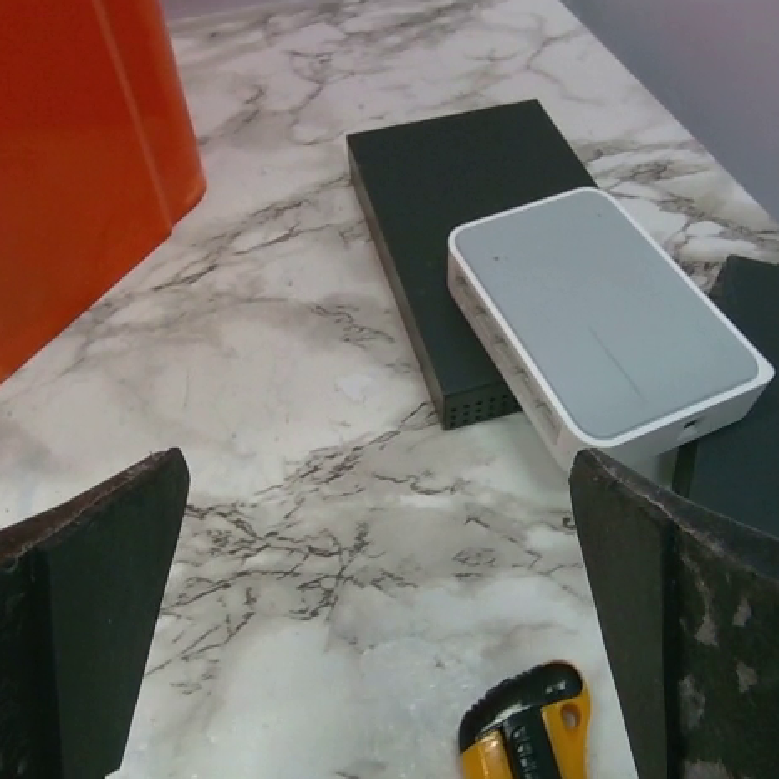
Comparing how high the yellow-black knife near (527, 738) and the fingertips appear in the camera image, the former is lower.
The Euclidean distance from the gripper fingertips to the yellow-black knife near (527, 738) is 3 in.
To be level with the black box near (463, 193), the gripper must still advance 7 in.
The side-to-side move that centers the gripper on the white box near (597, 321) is 3 in right.
